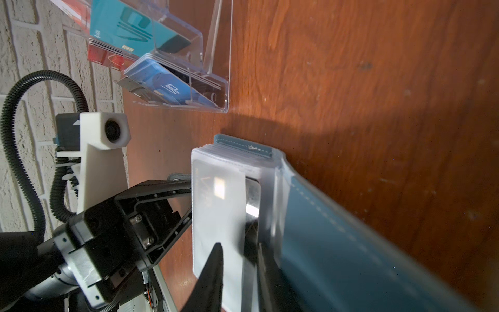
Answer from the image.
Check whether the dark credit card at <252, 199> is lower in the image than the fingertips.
No.
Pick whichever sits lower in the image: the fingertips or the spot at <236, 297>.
The spot at <236, 297>.
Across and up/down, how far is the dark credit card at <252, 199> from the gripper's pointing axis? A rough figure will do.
Right: 1cm and up: 3cm.
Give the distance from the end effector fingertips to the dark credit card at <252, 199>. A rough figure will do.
About 3cm.
